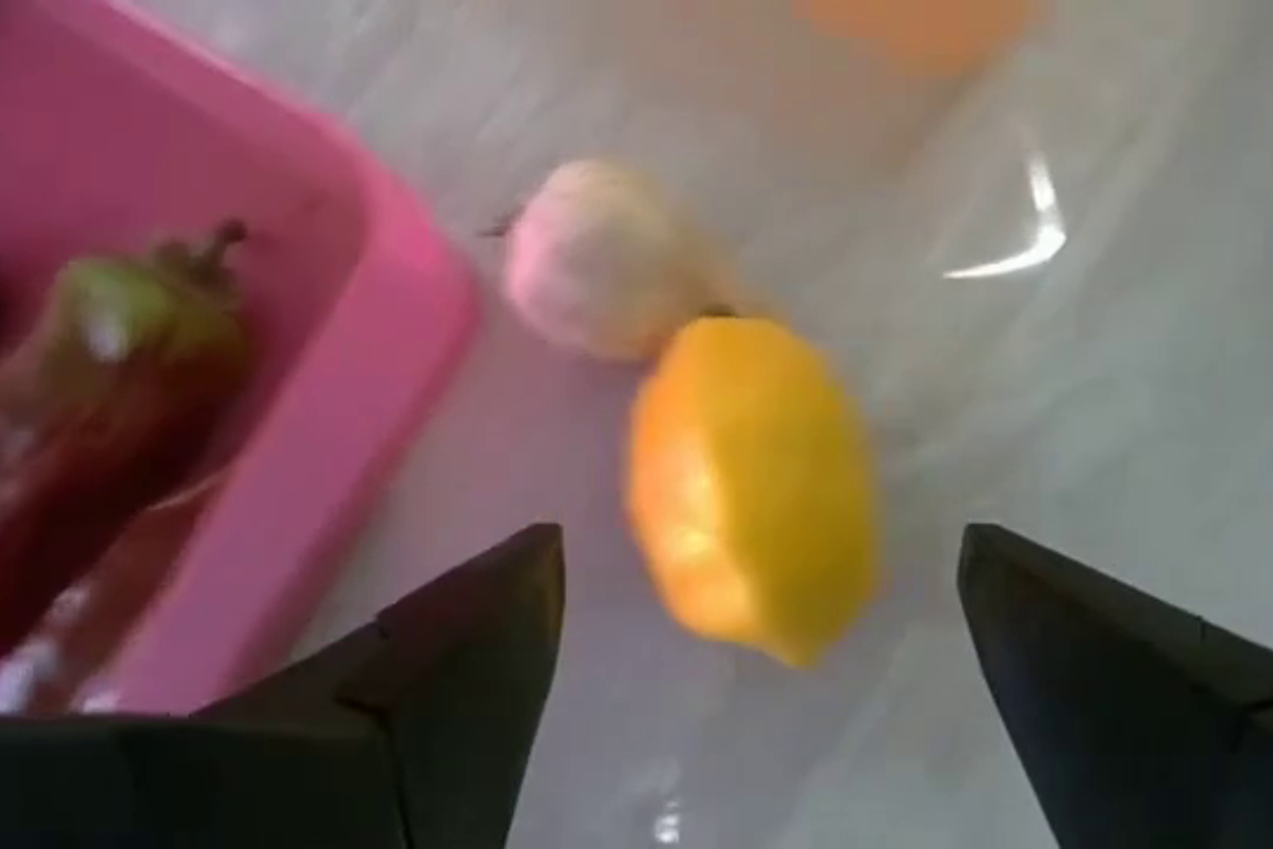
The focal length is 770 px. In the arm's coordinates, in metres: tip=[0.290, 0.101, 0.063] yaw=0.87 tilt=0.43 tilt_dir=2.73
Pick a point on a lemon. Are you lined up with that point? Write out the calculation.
Lemon: pixel (753, 484)
Where the gripper would land: (777, 552)
Error right in the picture ≈ -0.003 m
Error up in the picture ≈ 0.012 m
Picture right, in the arm's axes = (cos(yaw), sin(yaw)) = (cos(0.87), sin(0.87)) = (0.645, 0.764)
Picture up, in the arm's axes = (-sin(yaw), cos(yaw)) = (-0.764, 0.645)
Move = error right · picture right + error up · picture up = -0.003 · (0.645, 0.764) + 0.012 · (-0.764, 0.645) = (-0.011, 0.005) m
Goal = tip + move = (0.290, 0.101) + (-0.011, 0.005) = (0.279, 0.106) m
Length of the move = √((-0.011)² + 0.005²) = 0.012 m
Lined up (within 0.02 m)? 0.012 < 0.02, so yes
